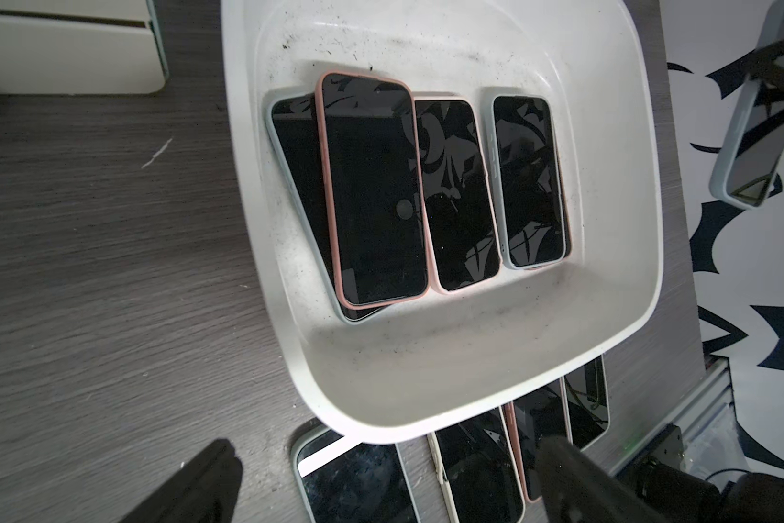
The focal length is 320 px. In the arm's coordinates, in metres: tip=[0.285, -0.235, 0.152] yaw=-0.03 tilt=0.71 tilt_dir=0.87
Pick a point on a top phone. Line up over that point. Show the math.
Top phone: pixel (528, 192)
Where the gripper would land: (321, 404)
Gap right in the picture ~ 0.216 m
Gap up in the picture ~ 0.139 m
Picture right, in the arm's axes = (cos(yaw), sin(yaw)) = (cos(-0.03), sin(-0.03)) = (1.000, -0.030)
Picture up, in the arm's axes = (-sin(yaw), cos(yaw)) = (0.030, 1.000)
Move = gap right * picture right + gap up * picture up = 0.216 * (1.000, -0.030) + 0.139 * (0.030, 1.000) = (0.220, 0.133) m
New position = tip + move = (0.285, -0.235) + (0.220, 0.133) = (0.505, -0.102) m
Distance to move = sqrt(0.220**2 + 0.133**2) = 0.257 m
Lined up already (within 0.02 m)? 0.257 >= 0.02, so no
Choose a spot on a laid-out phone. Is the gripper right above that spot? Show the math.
Laid-out phone: pixel (353, 481)
Where the gripper would land: (321, 404)
Gap right in the picture ~ 0.047 m
Gap up in the picture ~ -0.077 m
Picture right, in the arm's axes = (cos(yaw), sin(yaw)) = (cos(-0.03), sin(-0.03)) = (1.000, -0.030)
Picture up, in the arm's axes = (-sin(yaw), cos(yaw)) = (0.030, 1.000)
Move = gap right * picture right + gap up * picture up = 0.047 * (1.000, -0.030) + (-0.077) * (0.030, 1.000) = (0.045, -0.078) m
New position = tip + move = (0.285, -0.235) + (0.045, -0.078) = (0.330, -0.313) m
Distance to move = sqrt(0.045**2 + (-0.078)**2) = 0.090 m
Lined up (within 0.02 m)? 0.090 >= 0.02, so no
